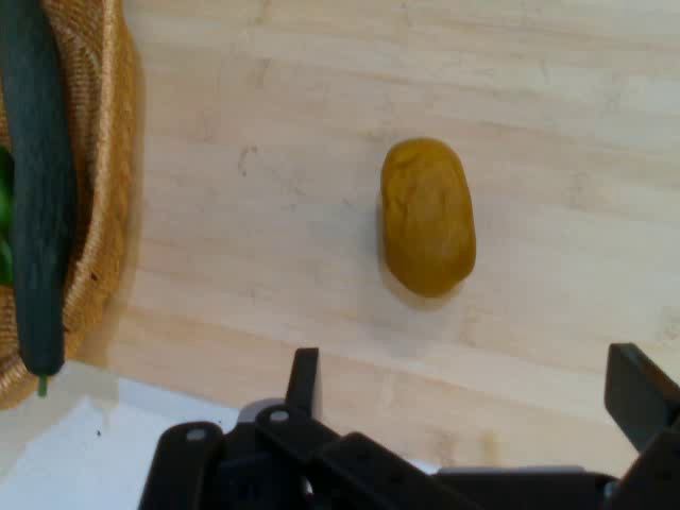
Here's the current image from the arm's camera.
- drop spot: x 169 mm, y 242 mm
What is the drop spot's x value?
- 169 mm
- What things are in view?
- Cucumber, basket, yellow-brown potato-like item, wooden surface, black gripper
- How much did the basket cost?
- I can't tell the basket's price from a photo.
- quick q: point (x=45, y=34) under 50 cm from the cam? Format: JSON
- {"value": true}
- In this picture, how far from the camera is the cucumber @ (x=41, y=191), in cm? Roughly is fine. Format: JSON
- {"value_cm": 39}
- Tell me the distance between the board @ (x=266, y=138) and point (x=582, y=114). I need it in cm. Roughly is fine. Format: JSON
- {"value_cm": 21}
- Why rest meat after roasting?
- Resting lets the juices settle back through the meat, so less runs out when it's cut.
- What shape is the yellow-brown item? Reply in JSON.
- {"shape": "oval"}
- how far away is the potato @ (x=427, y=217) from the camera in this shot
I need it in cm. Roughly is fine. Format: JSON
- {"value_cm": 35}
